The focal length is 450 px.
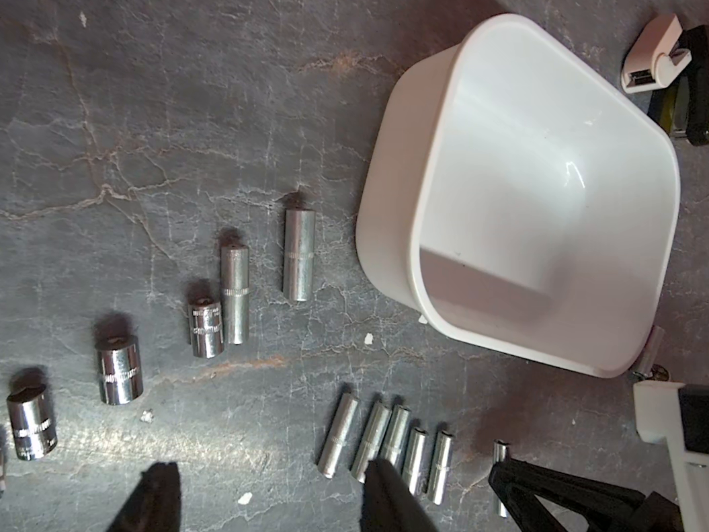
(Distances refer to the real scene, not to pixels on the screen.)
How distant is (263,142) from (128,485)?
181mm

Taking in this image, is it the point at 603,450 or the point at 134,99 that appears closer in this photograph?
the point at 134,99

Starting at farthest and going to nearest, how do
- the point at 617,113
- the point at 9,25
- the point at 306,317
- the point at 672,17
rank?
the point at 672,17
the point at 617,113
the point at 306,317
the point at 9,25

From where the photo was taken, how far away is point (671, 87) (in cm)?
46.0

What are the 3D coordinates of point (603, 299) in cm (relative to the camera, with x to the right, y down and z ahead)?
(18.4, 2.1, 39.3)

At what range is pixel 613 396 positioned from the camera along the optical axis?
505 millimetres

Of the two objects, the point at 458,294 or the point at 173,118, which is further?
the point at 458,294

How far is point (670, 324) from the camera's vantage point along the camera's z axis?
1.818ft

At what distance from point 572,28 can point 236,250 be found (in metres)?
0.330

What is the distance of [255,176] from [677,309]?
51.0 centimetres

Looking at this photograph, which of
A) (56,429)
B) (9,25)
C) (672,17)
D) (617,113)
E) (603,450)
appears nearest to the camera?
(9,25)

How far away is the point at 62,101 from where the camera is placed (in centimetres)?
17.7

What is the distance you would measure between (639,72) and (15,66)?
47.0cm

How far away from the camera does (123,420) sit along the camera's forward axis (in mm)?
216

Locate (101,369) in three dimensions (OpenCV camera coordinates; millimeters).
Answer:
(-118, 45, 195)

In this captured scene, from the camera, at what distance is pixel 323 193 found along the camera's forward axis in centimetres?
26.8

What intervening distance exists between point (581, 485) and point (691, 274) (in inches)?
13.18

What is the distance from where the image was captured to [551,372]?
435mm

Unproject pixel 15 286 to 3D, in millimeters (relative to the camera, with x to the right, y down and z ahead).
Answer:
(-150, 9, 177)

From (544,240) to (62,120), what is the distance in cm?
35.5

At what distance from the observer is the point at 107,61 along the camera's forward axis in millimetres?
185

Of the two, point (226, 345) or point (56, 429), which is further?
point (226, 345)

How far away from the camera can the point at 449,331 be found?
24.8cm
